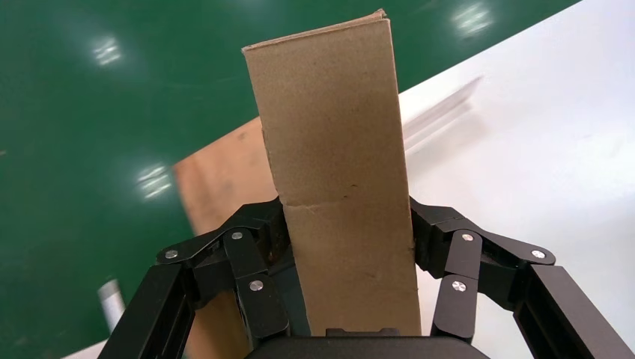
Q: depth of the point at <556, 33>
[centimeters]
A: 57.5 centimeters.
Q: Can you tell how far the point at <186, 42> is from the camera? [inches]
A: 26.3 inches.
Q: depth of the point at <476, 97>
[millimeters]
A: 593 millimeters.
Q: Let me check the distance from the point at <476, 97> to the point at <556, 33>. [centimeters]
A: 17.6 centimeters.
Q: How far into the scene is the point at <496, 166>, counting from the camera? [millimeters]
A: 586 millimeters.
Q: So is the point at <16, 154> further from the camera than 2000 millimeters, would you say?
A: No.
